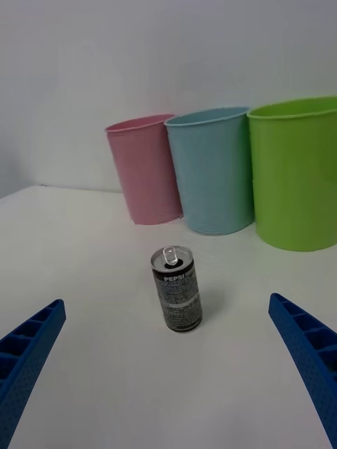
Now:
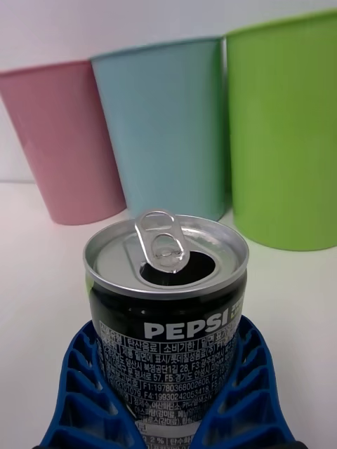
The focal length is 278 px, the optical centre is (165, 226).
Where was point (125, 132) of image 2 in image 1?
[184, 169]
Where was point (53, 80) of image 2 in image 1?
[142, 135]
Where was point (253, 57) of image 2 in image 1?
[261, 132]
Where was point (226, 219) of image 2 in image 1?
[252, 228]
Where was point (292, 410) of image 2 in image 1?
[259, 328]
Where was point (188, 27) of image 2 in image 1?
[231, 94]
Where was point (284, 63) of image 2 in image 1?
[277, 139]
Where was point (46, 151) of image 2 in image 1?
[133, 177]
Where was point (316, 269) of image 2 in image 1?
[303, 264]
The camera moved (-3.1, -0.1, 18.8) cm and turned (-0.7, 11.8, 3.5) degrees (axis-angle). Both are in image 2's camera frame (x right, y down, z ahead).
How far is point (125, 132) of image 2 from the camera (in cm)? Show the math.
In image 1: (184, 169)
Lens distortion: small
Without the rotation = (184, 169) rotated by (0.7, -11.8, -3.5) degrees = (123, 166)
Shift in y = 166 - 132 = 34 px
Pixels from centre = 166 - 226 = -60 px
Depth = (focal length * move down - pixels from centre * move ahead) / shift = (278 * (-0.1) - (-60) * 18.8) / 34 = (-27.8 - (-1128)) / 34 = 1100.2 / 34 = 32.4 cm
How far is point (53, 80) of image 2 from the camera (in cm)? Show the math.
In image 1: (142, 135)
Lens distortion: small
Without the rotation = (142, 135) rotated by (0.7, -11.8, -3.5) degrees = (76, 131)
Shift in y = 131 - 80 = 51 px
Pixels from centre = 131 - 226 = -95 px
Depth = (focal length * move down - pixels from centre * move ahead) / shift = (278 * (-0.1) - (-95) * 18.8) / 51 = (-27.8 - (-1786)) / 51 = 1758.2 / 51 = 34.5 cm
